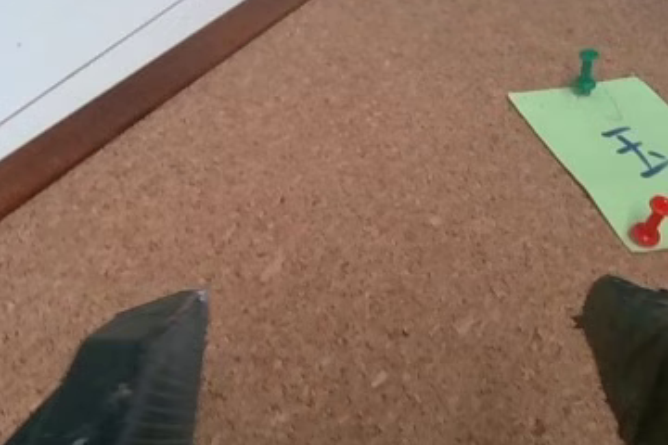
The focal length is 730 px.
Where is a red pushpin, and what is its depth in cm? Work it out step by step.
Position in the image: (650, 223)
Opposite edges: (640, 246), (664, 195)
Size in pixels = sqrt((664 - 640)^2 + (246 - 195)^2) = 56 px
Physical size: about 1.5 cm
Depth = focal length * physical size / size in pixels = 730 * 1.5 / 56 = 19.6 cm
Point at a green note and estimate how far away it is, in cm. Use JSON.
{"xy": [642, 165], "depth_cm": 21.4}
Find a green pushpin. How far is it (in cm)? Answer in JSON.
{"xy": [585, 76], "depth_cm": 23.8}
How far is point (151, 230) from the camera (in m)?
0.191
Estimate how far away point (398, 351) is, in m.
0.166
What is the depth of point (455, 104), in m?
0.235
